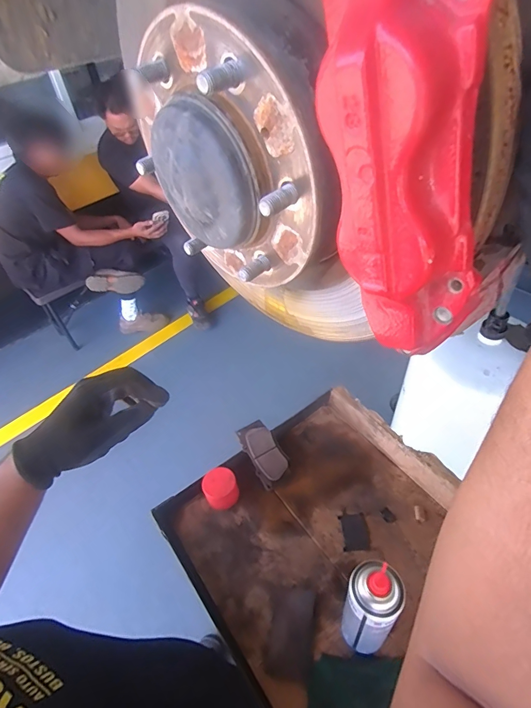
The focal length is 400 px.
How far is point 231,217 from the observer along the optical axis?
26.0 cm

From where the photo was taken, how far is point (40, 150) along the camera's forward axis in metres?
1.981

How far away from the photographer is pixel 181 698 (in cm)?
59.2

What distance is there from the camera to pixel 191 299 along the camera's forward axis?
252.9cm

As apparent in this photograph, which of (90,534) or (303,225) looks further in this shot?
(90,534)

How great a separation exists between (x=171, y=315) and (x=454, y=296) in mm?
2443

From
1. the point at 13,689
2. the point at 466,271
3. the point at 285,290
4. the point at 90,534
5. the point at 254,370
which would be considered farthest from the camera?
the point at 254,370

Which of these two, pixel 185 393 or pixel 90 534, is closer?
pixel 90 534

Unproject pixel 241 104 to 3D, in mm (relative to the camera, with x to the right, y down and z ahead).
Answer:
(-13, -142, 227)

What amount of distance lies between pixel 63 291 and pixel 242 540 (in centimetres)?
191.2

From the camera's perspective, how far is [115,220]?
7.580ft

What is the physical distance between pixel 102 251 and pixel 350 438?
182.1cm

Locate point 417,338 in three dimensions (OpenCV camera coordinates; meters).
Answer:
(0.093, -0.009, 0.244)

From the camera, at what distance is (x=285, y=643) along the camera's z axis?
0.611 metres

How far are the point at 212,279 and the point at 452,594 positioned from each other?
7.935 feet

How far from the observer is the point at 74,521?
1.708 metres

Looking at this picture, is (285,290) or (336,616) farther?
(336,616)

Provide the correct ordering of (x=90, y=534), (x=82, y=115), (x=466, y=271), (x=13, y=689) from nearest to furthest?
(x=466, y=271) → (x=13, y=689) → (x=90, y=534) → (x=82, y=115)

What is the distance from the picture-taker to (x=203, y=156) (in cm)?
24.2

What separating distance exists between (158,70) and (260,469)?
2.253ft

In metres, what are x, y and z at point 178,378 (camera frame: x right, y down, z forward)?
(-0.486, 0.134, 2.227)

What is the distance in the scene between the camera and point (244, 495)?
0.786 metres

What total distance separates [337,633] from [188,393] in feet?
5.298
